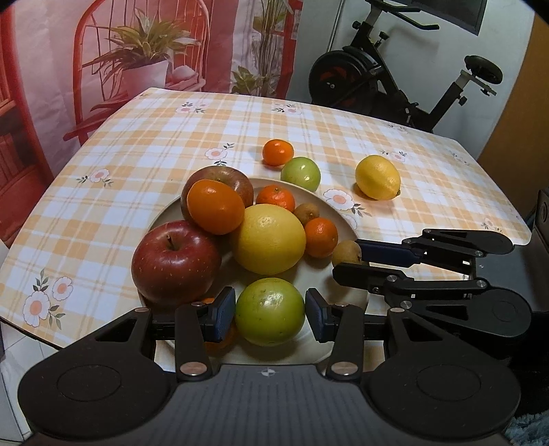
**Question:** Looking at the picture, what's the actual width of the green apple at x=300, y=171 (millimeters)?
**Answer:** 43 mm.

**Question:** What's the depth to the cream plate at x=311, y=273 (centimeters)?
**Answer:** 22.7 cm.

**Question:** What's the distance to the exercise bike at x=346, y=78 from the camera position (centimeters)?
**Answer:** 120.3 cm.

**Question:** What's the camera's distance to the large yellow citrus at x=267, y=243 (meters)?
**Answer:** 0.180 m.

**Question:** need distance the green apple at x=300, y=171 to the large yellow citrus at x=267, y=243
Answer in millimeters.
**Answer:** 121 mm.

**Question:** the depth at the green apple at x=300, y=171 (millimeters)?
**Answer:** 270 mm.

